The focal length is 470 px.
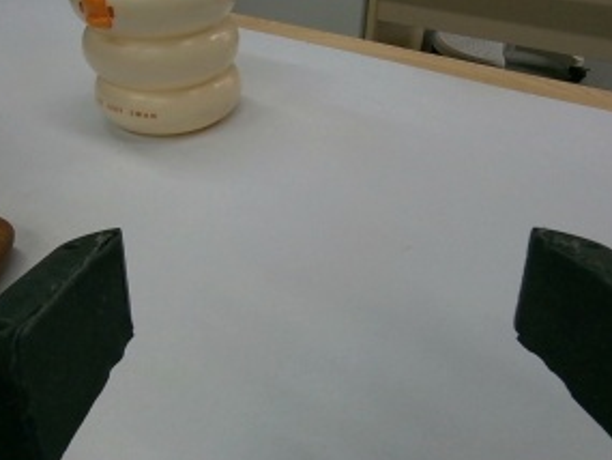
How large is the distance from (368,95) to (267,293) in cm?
21.5

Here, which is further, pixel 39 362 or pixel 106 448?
pixel 106 448

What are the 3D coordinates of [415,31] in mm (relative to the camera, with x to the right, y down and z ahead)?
(408, -745, 1751)

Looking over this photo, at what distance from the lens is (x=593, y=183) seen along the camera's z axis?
280mm

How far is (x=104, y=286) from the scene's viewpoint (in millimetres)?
82

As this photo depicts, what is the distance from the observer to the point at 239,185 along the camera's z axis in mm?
270

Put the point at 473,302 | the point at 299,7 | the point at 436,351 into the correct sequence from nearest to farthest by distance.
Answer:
the point at 436,351, the point at 473,302, the point at 299,7

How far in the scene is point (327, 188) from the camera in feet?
0.891

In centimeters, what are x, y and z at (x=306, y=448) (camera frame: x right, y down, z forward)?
(0.0, 7.3, 15.8)

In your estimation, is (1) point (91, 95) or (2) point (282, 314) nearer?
(2) point (282, 314)

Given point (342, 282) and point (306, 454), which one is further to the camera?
point (342, 282)

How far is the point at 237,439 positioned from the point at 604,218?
0.726 feet

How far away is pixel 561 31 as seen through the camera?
4.074 ft

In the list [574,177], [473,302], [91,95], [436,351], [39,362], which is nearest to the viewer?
[39,362]

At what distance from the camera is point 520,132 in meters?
0.326

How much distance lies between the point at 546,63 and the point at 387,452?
2100 millimetres

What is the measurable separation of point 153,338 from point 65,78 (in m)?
0.292

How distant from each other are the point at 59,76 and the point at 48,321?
38.6cm

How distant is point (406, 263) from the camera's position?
22.7 centimetres

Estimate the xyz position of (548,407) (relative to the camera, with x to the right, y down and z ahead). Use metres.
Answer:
(0.087, 0.064, 0.173)

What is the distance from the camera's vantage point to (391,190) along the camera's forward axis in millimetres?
271

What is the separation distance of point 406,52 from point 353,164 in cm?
26.4

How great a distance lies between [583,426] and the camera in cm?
16.8
